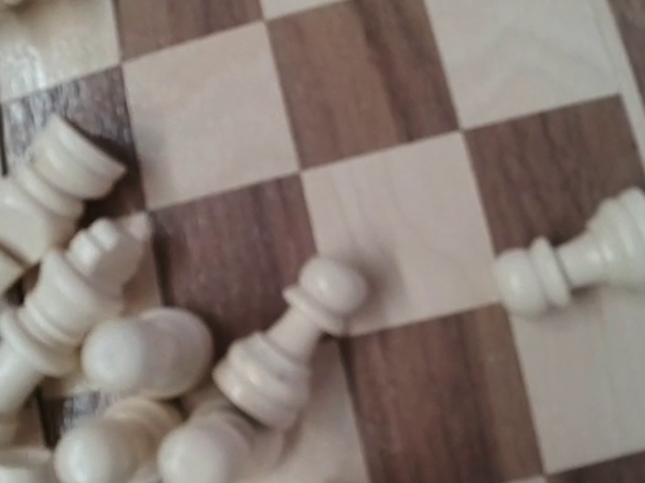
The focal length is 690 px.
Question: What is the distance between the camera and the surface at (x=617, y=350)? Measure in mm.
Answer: Maybe 113 mm.

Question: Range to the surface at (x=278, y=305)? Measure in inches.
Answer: Around 4.8 in.

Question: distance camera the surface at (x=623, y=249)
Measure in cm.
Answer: 10.2 cm or so.

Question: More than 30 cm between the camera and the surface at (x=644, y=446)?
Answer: nope

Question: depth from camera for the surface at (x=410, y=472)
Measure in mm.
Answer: I'd say 115 mm.

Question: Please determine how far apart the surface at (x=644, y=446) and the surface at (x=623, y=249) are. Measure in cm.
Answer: About 3.6 cm.

